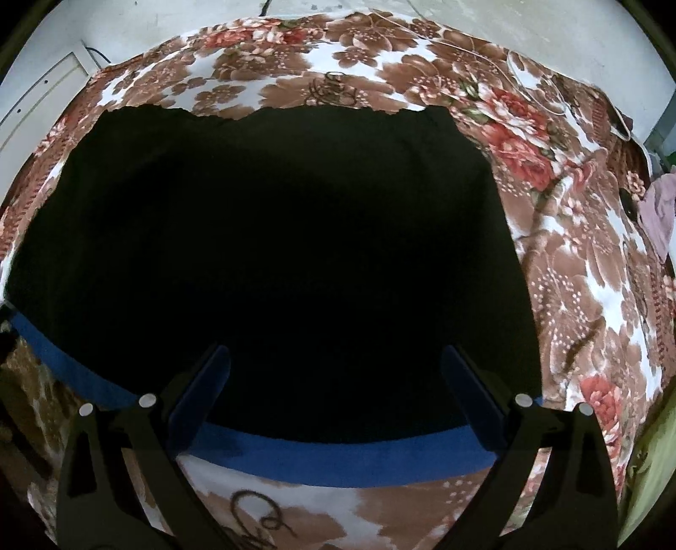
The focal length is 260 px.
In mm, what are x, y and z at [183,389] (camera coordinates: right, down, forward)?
(-53, 40, 71)

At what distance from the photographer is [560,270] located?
0.22 meters

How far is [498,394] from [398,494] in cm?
12.1

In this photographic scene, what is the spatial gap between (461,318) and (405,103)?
0.33 metres

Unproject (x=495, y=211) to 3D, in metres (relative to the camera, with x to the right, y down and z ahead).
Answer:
(0.125, -0.050, 0.177)

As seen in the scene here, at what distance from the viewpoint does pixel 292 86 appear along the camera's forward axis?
326 millimetres

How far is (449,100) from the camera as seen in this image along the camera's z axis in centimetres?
33.6

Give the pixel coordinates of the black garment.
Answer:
(275,233)

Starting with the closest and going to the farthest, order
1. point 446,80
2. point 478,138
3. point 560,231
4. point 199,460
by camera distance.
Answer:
1. point 199,460
2. point 560,231
3. point 478,138
4. point 446,80

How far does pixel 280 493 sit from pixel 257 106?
0.42m

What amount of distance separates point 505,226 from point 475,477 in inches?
7.69

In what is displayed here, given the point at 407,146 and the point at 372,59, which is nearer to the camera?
the point at 407,146

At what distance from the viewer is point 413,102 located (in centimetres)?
32.2

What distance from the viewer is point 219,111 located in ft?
0.95

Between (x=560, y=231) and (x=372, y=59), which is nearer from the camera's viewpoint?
(x=560, y=231)

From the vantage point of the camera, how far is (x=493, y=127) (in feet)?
1.04

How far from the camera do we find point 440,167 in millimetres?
186

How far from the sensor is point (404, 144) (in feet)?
0.63
